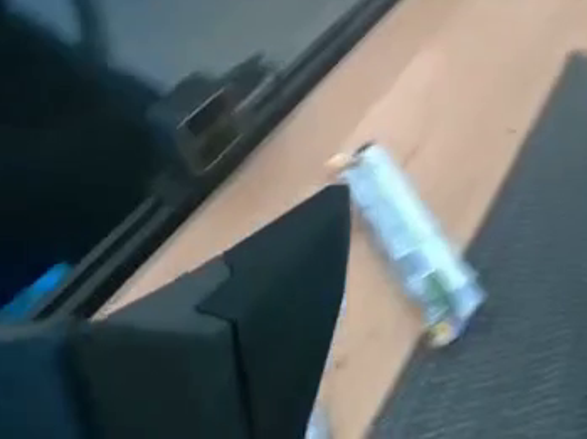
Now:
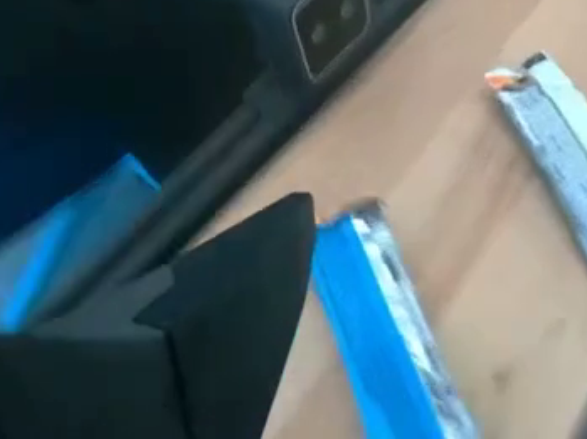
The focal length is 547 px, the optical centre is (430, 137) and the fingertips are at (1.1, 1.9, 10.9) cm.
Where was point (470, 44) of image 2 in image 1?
[322, 138]
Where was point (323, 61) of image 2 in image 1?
[208, 159]
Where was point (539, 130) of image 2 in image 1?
[366, 194]
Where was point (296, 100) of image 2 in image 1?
[190, 187]
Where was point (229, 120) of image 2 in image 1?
[141, 205]
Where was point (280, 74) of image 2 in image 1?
[176, 170]
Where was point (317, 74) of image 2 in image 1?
[203, 169]
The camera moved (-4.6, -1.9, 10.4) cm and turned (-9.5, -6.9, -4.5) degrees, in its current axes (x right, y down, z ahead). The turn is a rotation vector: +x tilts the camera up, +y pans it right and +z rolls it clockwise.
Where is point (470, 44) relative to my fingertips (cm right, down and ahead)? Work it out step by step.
Same point in image 1: (322, 138)
Lens distortion: small
With the camera's turn undone = (322, 138) rotated by (9.5, 6.9, 4.5) degrees = (392, 41)
Shift in x = 392 - 470 = -78 px
Pixels from centre = 392 - 430 = -38 px
Depth = (focal length * move right - pixels from centre * move ahead) / shift = (547 * (-4.6) - (-38) * 10.4) / (-78) = (-2516.2 - (-395.2)) / (-78) = -2121 / (-78) = 27.2 cm
Right of the camera = (x - centre x) * depth / focal length = (470 - 430) * 27.2 / 547 = 2.0 cm
Down from the camera = (y - centre y) * depth / focal length = (44 - 137) * 27.2 / 547 = -4.6 cm
Offset = (right, down, depth) - fingertips = (2.0, -4.6, 27.2) - (1.1, 1.9, 10.9) = (0.9, -6.5, 16.3) cm
Between the fingers? no
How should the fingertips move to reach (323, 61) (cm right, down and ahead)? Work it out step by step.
Same point in image 1: (208, 159)
Lens distortion: small
With the camera's turn undone = (208, 159) rotated by (9.5, 6.9, 4.5) degrees = (282, 54)
Shift in x = 282 - 323 = -41 px
Pixels from centre = 282 - 430 = -148 px
Depth = (focal length * move right - pixels from centre * move ahead) / shift = (547 * (-4.6) - (-148) * 10.4) / (-41) = (-2516.2 - (-1539.2)) / (-41) = -977 / (-41) = 23.8 cm
Right of the camera = (x - centre x) * depth / focal length = (323 - 430) * 23.8 / 547 = -4.7 cm
Down from the camera = (y - centre y) * depth / focal length = (61 - 137) * 23.8 / 547 = -3.3 cm
Offset = (right, down, depth) - fingertips = (-4.7, -3.3, 23.8) - (1.1, 1.9, 10.9) = (-5.8, -5.2, 12.9) cm
Between the fingers? no
